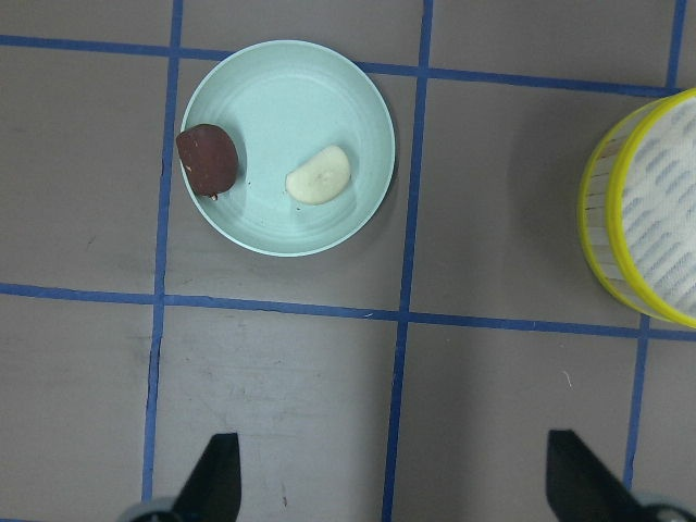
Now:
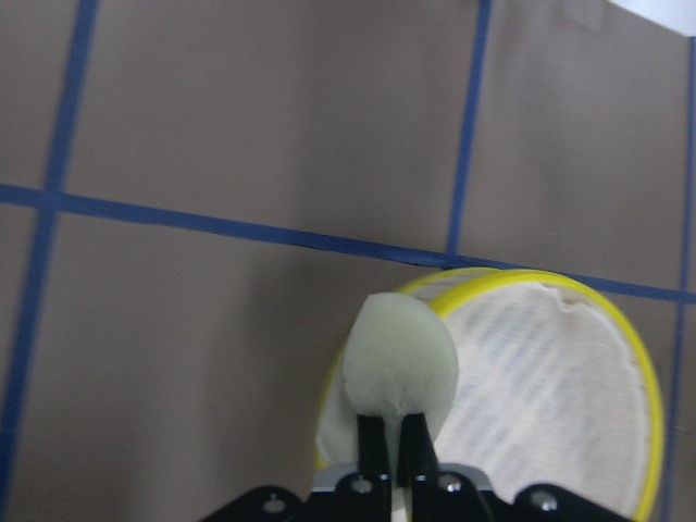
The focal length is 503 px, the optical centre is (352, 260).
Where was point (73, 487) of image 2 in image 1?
[442, 223]
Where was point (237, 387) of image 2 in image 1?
[524, 175]
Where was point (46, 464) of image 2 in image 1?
[429, 210]
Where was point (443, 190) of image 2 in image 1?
[663, 42]
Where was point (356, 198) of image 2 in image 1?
[597, 54]
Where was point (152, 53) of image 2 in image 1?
out of view
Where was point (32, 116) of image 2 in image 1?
[412, 28]
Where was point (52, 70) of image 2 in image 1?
[419, 0]
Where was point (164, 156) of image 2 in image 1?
[478, 41]
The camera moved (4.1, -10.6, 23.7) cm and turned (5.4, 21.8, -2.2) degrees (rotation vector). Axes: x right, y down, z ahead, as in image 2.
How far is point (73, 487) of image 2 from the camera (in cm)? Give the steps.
Match in image 1: (442, 223)
Lens distortion: small
Corrected for the turn = (442, 223) rotated by (-5.4, -21.8, 2.2) degrees = (249, 271)
Shift in y = 271 − 487 = -216 px
Pixels from centre = 271 − 260 = 11 px
Depth = (focal length × move down − pixels from centre × move ahead) ÷ shift = (503 × (-10.6) − 11 × 23.7) ÷ (-216) = (-5331.8 − 260.7) ÷ (-216) = -5592.5 ÷ (-216) = 25.9 cm
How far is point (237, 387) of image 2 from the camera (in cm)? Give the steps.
Match in image 1: (524, 175)
Lens distortion: small
Corrected for the turn = (524, 175) rotated by (-5.4, -21.8, 2.2) degrees = (328, 230)
Shift in y = 230 − 387 = -157 px
Pixels from centre = 230 − 260 = -30 px
Depth = (focal length × move down − pixels from centre × move ahead) ÷ shift = (503 × (-10.6) − (-30) × 23.7) ÷ (-157) = (-5331.8 − (-711)) ÷ (-157) = -4620.8 ÷ (-157) = 29.4 cm
